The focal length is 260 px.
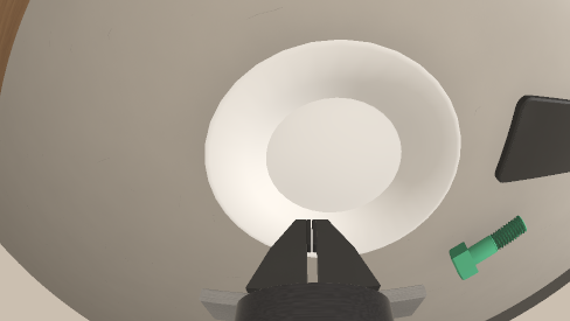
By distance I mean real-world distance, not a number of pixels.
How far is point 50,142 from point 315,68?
24.4cm

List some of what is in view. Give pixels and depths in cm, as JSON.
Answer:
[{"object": "plate", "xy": [333, 144], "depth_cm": 14.7}, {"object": "bolt", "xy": [485, 248], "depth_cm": 17.7}, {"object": "phone", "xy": [549, 138], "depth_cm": 12.3}]

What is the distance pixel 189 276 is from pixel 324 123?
22.8 centimetres

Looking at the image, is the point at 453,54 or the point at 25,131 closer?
the point at 453,54

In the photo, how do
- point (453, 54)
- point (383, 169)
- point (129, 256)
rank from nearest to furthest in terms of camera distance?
point (453, 54), point (383, 169), point (129, 256)

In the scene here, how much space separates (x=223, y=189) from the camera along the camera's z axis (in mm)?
154

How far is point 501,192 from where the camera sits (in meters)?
0.164

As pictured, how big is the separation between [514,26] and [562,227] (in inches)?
12.29

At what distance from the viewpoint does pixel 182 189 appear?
0.599 ft

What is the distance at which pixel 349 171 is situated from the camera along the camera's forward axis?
0.515ft

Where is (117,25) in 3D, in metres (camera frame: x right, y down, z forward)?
(-0.104, -0.079, 0.118)

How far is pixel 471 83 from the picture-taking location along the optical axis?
0.121 meters

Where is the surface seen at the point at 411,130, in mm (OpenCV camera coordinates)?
(72, -17, 133)

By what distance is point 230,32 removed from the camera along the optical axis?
0.394ft

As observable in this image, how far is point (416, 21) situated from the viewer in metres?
0.107

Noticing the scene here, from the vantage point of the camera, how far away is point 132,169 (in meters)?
0.177

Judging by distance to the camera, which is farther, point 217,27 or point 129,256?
point 129,256

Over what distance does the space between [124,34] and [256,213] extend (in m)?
0.142
